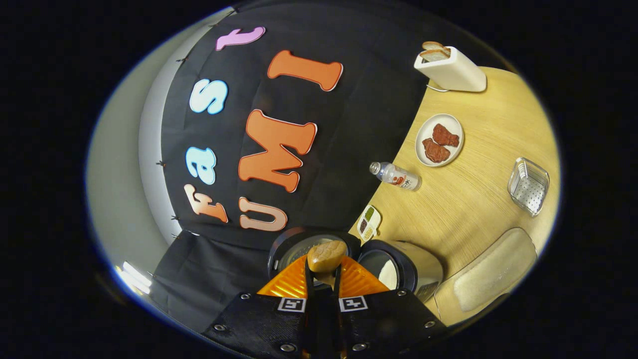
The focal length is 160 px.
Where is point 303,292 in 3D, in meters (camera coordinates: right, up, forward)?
(-0.010, -0.074, 0.073)

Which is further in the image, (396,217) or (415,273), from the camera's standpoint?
(396,217)

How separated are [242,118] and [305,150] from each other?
32.5cm

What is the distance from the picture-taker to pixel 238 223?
32.34 inches

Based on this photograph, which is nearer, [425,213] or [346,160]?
[425,213]

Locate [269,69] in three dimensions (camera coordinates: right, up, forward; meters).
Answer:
(-0.205, 0.516, 0.460)

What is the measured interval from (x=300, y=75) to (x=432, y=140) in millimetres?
546

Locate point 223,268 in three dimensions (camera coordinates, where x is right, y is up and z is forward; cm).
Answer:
(-72.8, -72.4, 85.7)

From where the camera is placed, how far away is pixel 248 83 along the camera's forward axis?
19.33 inches

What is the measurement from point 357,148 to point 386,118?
0.190 m

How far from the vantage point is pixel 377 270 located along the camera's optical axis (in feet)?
1.205

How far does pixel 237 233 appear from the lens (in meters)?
0.818

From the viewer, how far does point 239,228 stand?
83.5 cm

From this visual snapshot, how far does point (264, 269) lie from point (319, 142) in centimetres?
98.7

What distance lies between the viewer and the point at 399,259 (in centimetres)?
25.4

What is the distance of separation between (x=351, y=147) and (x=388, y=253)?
1.611 feet

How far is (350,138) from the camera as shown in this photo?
623 mm

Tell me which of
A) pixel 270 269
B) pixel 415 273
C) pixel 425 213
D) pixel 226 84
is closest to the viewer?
pixel 415 273

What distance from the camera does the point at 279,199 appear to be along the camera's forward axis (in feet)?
2.544

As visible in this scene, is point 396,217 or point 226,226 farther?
point 226,226

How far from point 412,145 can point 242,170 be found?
75.0 centimetres

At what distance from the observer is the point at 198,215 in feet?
2.493

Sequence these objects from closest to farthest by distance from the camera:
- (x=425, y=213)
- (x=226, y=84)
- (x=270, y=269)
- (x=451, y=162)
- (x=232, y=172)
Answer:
(x=270, y=269), (x=451, y=162), (x=425, y=213), (x=226, y=84), (x=232, y=172)
